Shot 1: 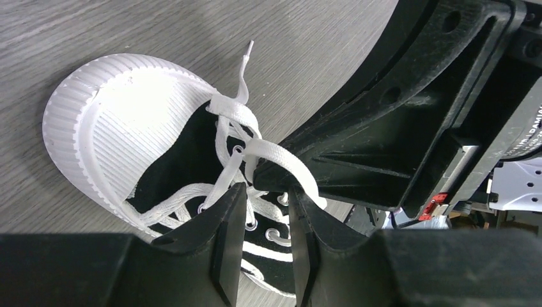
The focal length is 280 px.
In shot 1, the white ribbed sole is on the left.
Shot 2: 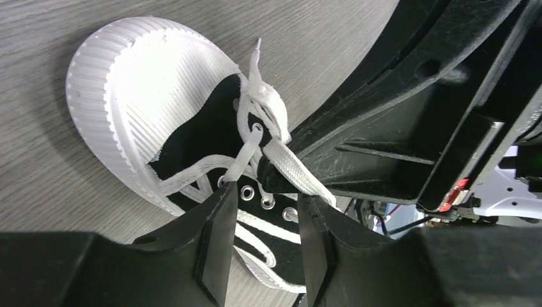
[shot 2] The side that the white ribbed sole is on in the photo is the left.
